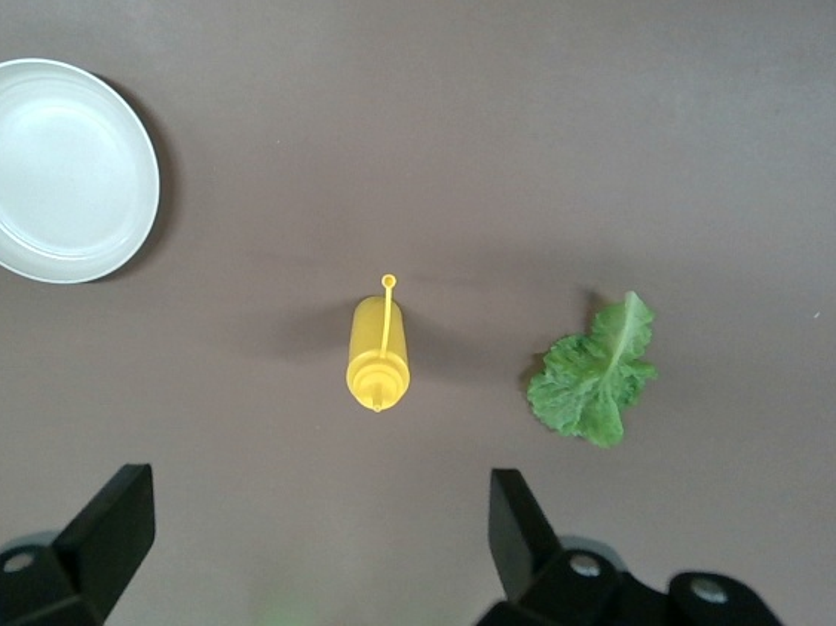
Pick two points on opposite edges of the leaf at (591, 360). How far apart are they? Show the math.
True span ≈ 10.0 cm
Edges: (556, 341), (642, 388)
Span in the image = √((642 − 556)² + (388 − 341)²) = 98 px
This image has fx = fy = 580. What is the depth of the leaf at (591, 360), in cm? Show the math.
Depth = focal length × true span ÷ span in the image = 580 × 10.0 ÷ 98 = 59.2 cm
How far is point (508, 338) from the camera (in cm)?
57.4
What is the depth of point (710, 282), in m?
0.556
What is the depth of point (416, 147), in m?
0.524
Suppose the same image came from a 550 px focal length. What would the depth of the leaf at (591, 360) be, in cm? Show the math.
Depth = focal length × true span ÷ span in the image = 550 × 10.0 ÷ 98 = 56.1 cm
